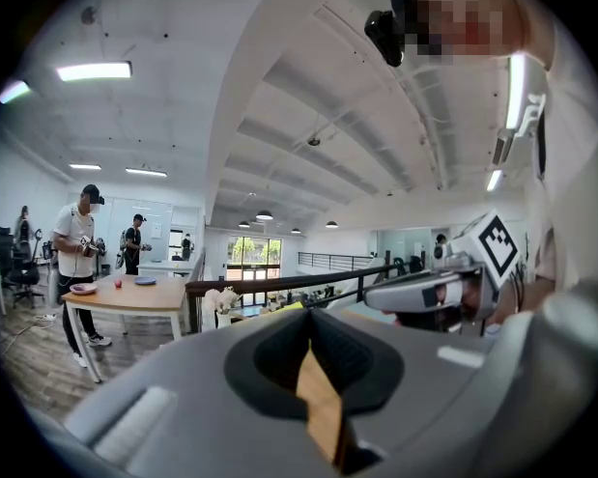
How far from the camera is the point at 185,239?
492.7cm

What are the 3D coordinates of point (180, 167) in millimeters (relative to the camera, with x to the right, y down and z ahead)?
(-3876, -2283, 3716)

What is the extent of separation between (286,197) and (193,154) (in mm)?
3835

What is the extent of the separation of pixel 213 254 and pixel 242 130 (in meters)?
5.461

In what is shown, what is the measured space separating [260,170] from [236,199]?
8.325ft

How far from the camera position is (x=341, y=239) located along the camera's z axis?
21.460 feet

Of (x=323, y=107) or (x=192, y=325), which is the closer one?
(x=192, y=325)

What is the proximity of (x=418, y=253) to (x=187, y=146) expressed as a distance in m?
8.864

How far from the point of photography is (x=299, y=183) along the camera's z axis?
504.5cm

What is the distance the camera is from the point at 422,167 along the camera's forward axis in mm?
3112

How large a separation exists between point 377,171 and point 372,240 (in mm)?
3035

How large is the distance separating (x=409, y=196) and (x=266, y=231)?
6291mm

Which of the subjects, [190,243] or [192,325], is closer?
[192,325]

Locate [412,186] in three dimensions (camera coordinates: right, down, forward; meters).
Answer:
(4.311, -2.001, 4.494)

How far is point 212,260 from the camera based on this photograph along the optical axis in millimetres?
6171

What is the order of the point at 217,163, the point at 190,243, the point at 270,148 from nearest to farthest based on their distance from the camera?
the point at 217,163 < the point at 270,148 < the point at 190,243

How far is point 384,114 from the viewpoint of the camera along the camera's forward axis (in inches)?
73.94

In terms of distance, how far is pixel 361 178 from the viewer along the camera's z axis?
15.255 ft

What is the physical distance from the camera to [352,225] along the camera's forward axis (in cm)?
622.5

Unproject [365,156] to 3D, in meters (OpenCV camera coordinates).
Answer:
(1.793, -2.240, 3.402)

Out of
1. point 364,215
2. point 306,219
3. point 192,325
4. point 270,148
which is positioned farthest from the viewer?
point 306,219

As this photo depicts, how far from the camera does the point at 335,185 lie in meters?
5.324

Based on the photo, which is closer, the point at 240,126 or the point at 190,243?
the point at 240,126
